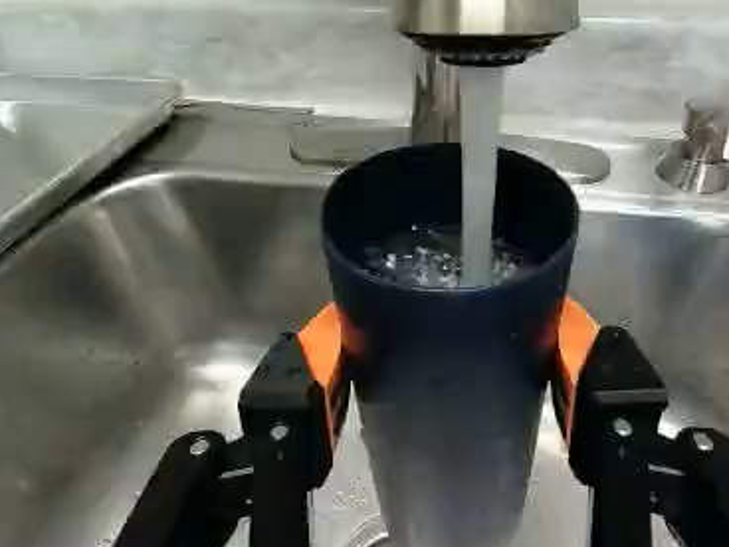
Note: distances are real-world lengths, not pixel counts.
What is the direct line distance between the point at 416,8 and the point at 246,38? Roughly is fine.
~380 millimetres.
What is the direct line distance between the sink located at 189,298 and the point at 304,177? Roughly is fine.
~168 millimetres.
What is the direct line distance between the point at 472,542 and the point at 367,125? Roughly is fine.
~339 millimetres.
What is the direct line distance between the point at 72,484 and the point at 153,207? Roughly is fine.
~217 millimetres.
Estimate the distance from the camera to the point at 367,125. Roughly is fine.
~424 millimetres.
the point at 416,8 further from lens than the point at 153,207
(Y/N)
N.
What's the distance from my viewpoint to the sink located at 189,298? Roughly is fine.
~463 millimetres.
